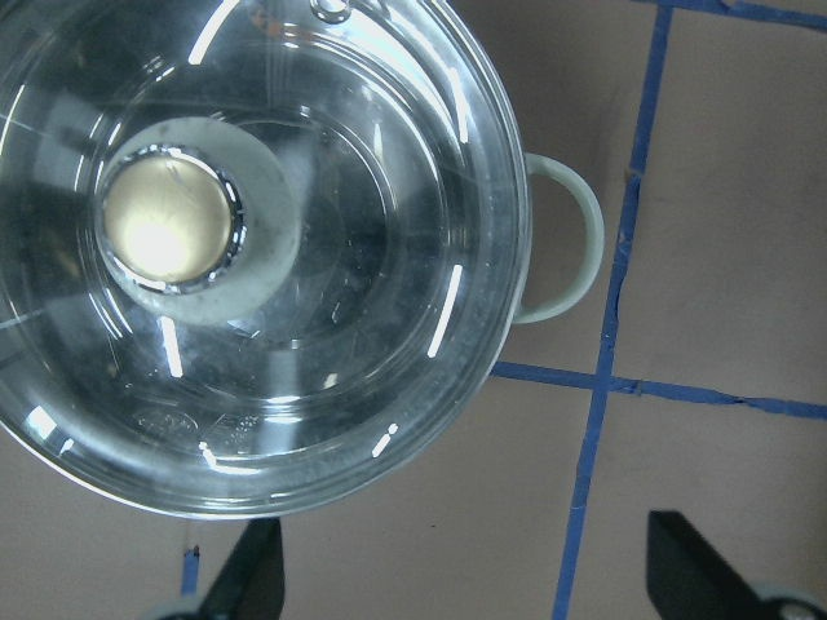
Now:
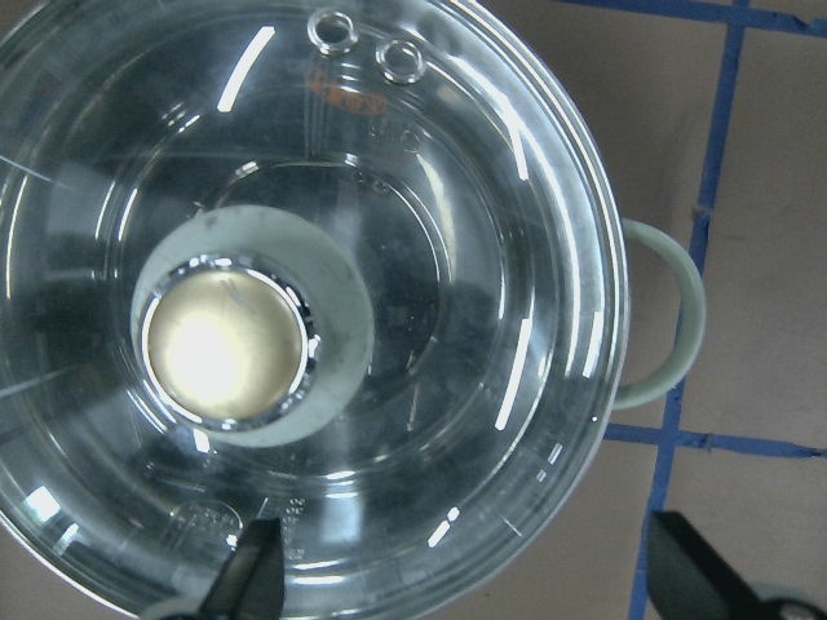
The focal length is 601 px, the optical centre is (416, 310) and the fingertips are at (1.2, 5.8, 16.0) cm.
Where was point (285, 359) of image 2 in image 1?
[215, 233]
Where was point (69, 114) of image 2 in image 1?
[57, 50]
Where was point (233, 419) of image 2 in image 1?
[170, 281]
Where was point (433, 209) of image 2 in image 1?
[379, 156]
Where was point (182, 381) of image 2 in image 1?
[130, 247]
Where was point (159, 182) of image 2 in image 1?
[140, 125]
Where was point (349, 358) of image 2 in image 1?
[279, 250]
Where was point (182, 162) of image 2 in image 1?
[159, 108]
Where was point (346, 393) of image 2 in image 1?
[276, 280]
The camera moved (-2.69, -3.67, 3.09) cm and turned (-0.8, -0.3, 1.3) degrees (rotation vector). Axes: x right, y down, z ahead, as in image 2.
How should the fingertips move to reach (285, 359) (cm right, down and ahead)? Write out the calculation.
In image 1: (215, 233)
Lens distortion: small
With the camera's turn undone = (215, 233) rotated by (0.8, 0.3, -1.3) degrees = (216, 229)
Shift in y = 229 - 359 = -130 px
Pixels from centre = 229 - 310 = -81 px
Depth = (focal length * move down - pixels from centre * move ahead) / shift = (601 * (-3.67) - (-81) * 3.09) / (-130) = (-2205.67 - (-250.29)) / (-130) = -1955.38 / (-130) = 15.0 cm
Right of the camera = (x - centre x) * depth / focal length = (285 - 416) * 15.0 / 601 = -3.3 cm
Down from the camera = (y - centre y) * depth / focal length = (359 - 310) * 15.0 / 601 = 1.2 cm
From the fingertips = (right, down, depth) - fingertips = (-3.3, 1.2, 15.0) - (1.2, 5.8, 16.0) = (-4.5, -4.6, -1.0) cm
Is that point where the fingertips would close? no
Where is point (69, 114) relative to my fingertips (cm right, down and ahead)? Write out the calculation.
In image 1: (57, 50)
Lens distortion: small
With the camera's turn undone = (57, 50) rotated by (0.8, 0.3, -1.3) degrees = (53, 49)
Shift in y = 49 - 114 = -65 px
Pixels from centre = 49 - 310 = -261 px
Depth = (focal length * move down - pixels from centre * move ahead) / shift = (601 * (-3.67) - (-261) * 3.09) / (-65) = (-2205.67 - (-806.49)) / (-65) = -1399.18 / (-65) = 21.5 cm
Right of the camera = (x - centre x) * depth / focal length = (69 - 416) * 21.5 / 601 = -12.4 cm
Down from the camera = (y - centre y) * depth / focal length = (114 - 310) * 21.5 / 601 = -7.0 cm
From the fingertips = (right, down, depth) - fingertips = (-12.4, -7.0, 21.5) - (1.2, 5.8, 16.0) = (-13.6, -12.8, 5.5) cm
Is that point where the fingertips would close? no
